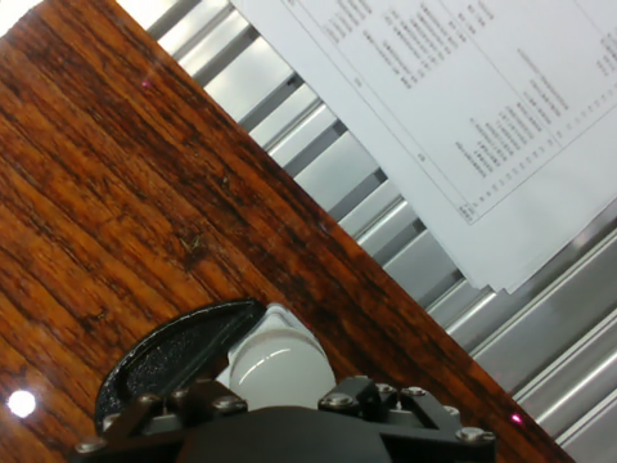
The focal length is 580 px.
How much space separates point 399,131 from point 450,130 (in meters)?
0.031

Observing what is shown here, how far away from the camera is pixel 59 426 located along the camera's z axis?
37.1cm

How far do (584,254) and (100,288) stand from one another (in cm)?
30.3

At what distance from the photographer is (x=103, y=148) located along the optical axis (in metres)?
0.359

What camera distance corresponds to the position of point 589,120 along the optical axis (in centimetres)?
36.0

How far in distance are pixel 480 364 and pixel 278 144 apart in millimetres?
188

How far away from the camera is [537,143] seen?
0.361 m

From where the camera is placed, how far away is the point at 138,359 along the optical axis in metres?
0.355

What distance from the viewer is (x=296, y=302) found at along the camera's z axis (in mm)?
367

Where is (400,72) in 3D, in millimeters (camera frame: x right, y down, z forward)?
(56, -97, 357)

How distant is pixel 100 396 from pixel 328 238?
0.564ft

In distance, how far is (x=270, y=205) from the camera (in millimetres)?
363

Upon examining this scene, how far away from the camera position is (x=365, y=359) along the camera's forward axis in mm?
369

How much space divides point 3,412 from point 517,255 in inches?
13.40

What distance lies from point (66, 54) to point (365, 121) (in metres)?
0.189

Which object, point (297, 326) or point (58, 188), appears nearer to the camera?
point (297, 326)

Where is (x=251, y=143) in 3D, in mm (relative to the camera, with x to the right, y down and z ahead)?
(-36, -55, 360)

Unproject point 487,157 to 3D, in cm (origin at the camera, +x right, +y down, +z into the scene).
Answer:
(11.0, -4.6, 36.1)

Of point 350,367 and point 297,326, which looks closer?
point 297,326

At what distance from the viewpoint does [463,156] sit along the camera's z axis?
36.0 centimetres

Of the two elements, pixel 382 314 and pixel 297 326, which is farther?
pixel 382 314
